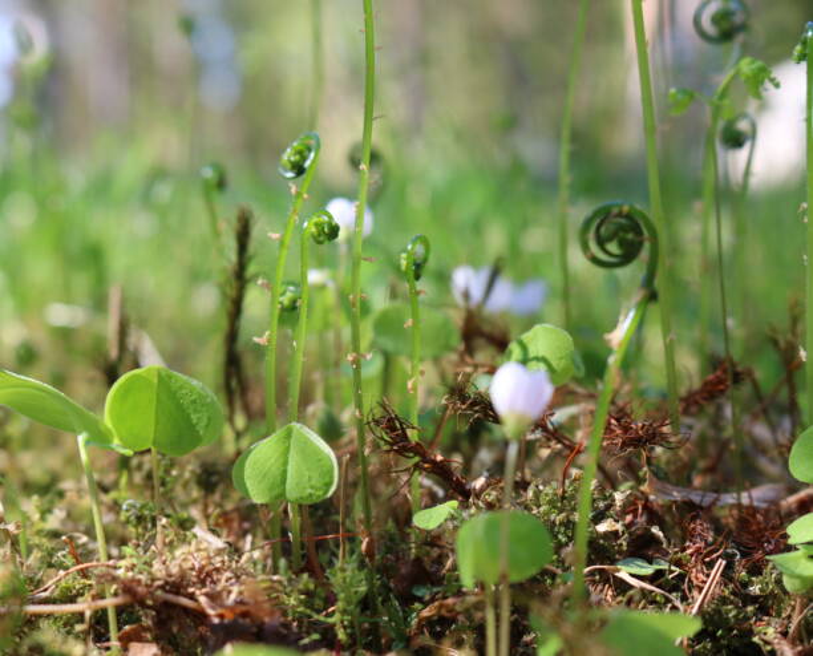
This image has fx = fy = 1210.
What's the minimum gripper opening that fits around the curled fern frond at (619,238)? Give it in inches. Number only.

0.6

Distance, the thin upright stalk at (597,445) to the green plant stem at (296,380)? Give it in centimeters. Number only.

5.3

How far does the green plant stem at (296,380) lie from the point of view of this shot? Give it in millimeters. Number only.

201

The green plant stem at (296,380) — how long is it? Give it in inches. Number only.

2.2

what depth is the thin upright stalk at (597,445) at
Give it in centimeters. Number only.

17.7

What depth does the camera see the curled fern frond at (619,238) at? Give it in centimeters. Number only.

20.6

